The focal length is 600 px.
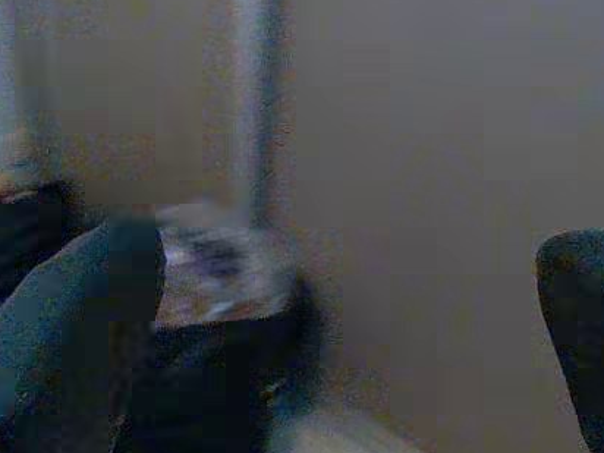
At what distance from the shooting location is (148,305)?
9.6 centimetres

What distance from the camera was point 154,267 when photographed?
0.099 meters

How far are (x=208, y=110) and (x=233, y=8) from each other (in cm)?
15.8

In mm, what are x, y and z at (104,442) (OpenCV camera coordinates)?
(-25, 27, 77)

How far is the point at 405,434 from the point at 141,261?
3.048 ft

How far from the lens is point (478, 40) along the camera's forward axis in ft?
2.175

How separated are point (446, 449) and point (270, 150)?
1.699 ft

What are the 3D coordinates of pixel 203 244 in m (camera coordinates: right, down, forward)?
(-0.151, 0.026, 0.922)

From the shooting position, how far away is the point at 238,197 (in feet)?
3.177

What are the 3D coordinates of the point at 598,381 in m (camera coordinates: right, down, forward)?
(0.041, 0.021, 0.083)

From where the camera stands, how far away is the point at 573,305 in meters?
0.089

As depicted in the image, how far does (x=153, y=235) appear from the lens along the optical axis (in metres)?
0.100

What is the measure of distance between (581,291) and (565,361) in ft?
0.047

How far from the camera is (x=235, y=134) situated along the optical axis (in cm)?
90.6

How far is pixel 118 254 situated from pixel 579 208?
0.663 metres

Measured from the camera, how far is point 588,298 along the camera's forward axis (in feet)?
0.278

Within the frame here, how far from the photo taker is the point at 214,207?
3.232 ft

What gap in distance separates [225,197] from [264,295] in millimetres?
177
